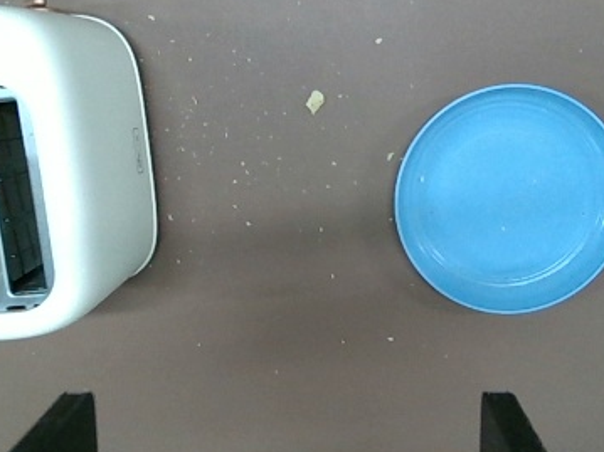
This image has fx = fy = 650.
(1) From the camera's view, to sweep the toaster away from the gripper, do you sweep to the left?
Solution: Yes.
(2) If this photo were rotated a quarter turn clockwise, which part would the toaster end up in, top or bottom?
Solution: Top.
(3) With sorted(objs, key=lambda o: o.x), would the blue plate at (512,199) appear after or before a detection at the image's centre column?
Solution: After.
